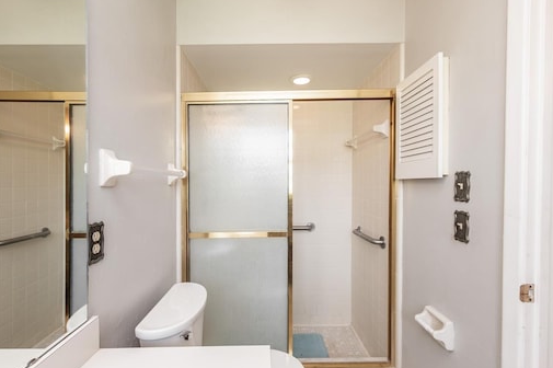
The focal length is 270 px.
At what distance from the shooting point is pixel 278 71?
6.97 feet

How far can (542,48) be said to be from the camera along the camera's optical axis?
2.44 feet

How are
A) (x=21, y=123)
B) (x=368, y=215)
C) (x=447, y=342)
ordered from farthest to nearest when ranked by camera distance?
(x=368, y=215), (x=447, y=342), (x=21, y=123)

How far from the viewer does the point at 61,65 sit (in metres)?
0.82

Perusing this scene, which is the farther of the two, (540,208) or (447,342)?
(447,342)

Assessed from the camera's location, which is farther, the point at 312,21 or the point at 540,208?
the point at 312,21

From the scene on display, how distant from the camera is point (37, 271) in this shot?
75 cm

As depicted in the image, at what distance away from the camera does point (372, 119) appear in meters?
2.01

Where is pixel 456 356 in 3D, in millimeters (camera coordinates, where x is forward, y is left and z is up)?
(1081, -771, -737)

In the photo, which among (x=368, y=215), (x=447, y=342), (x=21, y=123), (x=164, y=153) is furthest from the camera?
(x=368, y=215)

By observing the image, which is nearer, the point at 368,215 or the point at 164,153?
the point at 164,153

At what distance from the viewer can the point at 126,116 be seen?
1.12m

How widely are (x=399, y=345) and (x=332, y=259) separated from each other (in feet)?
3.43

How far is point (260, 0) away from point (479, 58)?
1.30 metres

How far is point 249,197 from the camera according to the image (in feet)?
5.69

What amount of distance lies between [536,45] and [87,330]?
162 centimetres

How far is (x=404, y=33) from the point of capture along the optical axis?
5.28 feet

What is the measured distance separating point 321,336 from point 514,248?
2028mm

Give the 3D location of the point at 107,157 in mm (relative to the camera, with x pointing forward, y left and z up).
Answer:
(955, 570, 91)

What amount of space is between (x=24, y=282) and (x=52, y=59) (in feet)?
1.96

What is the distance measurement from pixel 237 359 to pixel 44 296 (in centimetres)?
56

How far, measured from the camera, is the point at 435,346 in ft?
4.03

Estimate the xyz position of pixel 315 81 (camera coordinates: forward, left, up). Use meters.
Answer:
(2.30, -0.35, 0.88)
